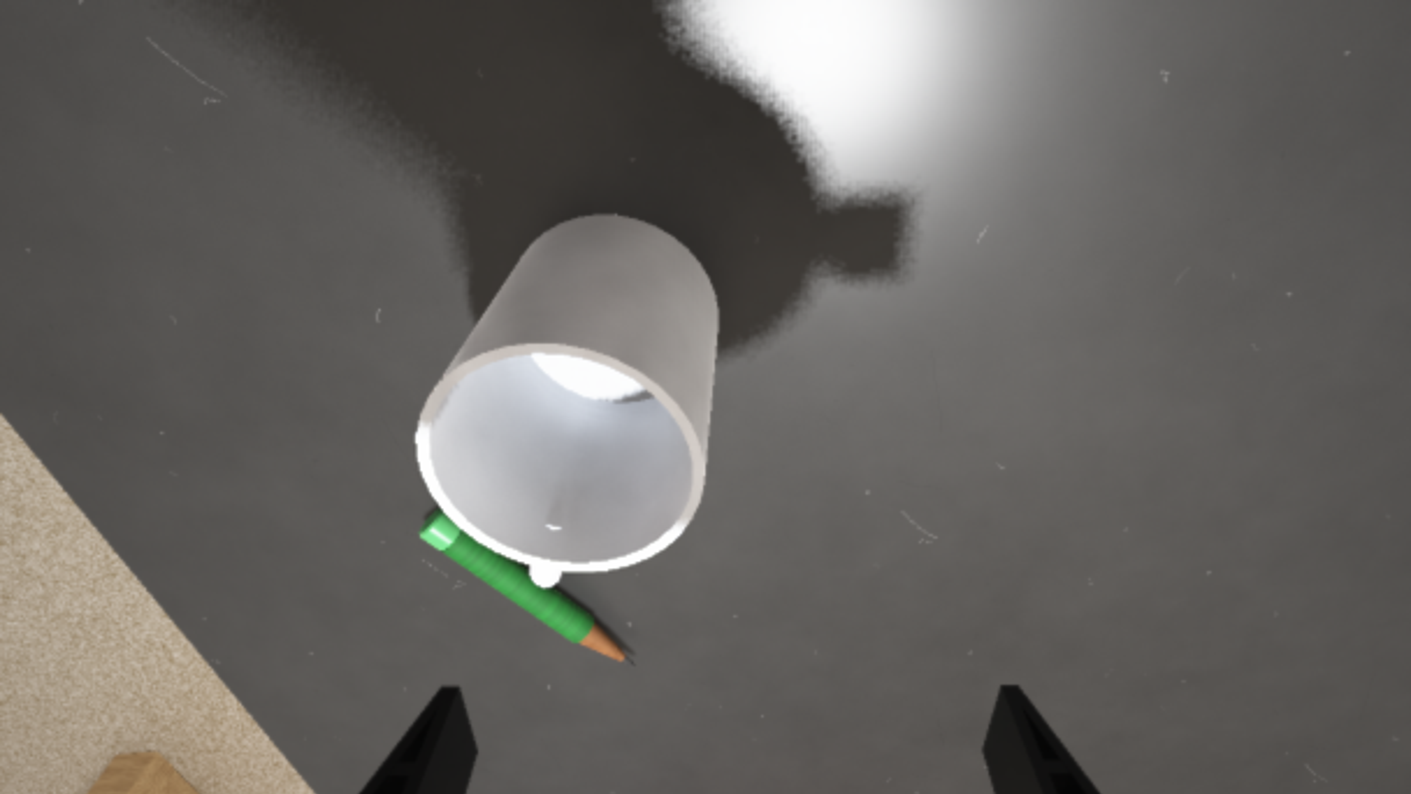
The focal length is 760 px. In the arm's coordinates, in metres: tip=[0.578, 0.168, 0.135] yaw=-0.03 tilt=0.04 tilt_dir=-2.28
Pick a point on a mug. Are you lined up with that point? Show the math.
Mug: at (576, 423)
Where the gripper would land: (744, 283)
Gap right in the image ≈ -0.061 m
Gap up in the image ≈ -0.047 m
Image right, in the arm's axes = (cos(yaw), sin(yaw)) = (cos(-0.03), sin(-0.03)) = (1.000, -0.030)
Image up, in the arm's axes = (-sin(yaw), cos(yaw)) = (0.030, 1.000)
Move = gap right × image right + gap up × image up = -0.061 × (1.000, -0.030) + (-0.047) × (0.030, 1.000) = (-0.062, -0.045) m
New position = tip + move = (0.578, 0.168) + (-0.062, -0.045) = (0.516, 0.123) m
Distance to move = √((-0.062)² + (-0.045)²) = 0.077 m
Lined up (within 0.02 m)? 0.077 ≥ 0.02, so no
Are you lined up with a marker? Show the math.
Marker: at (518, 586)
Where the gripper would land: (744, 283)
Gap right in the image ≈ -0.099 m
Gap up in the image ≈ -0.142 m
Image right, in the arm's axes = (cos(yaw), sin(yaw)) = (cos(-0.03), sin(-0.03)) = (1.000, -0.030)
Image up, in the arm's axes = (-sin(yaw), cos(yaw)) = (0.030, 1.000)
Move = gap right × image right + gap up × image up = -0.099 × (1.000, -0.030) + (-0.142) × (0.030, 1.000) = (-0.103, -0.139) m
New position = tip + move = (0.578, 0.168) + (-0.103, -0.139) = (0.475, 0.029) m
Distance to move = √((-0.103)² + (-0.139)²) = 0.173 m
Lined up (within 0.02 m)? 0.173 ≥ 0.02, so no
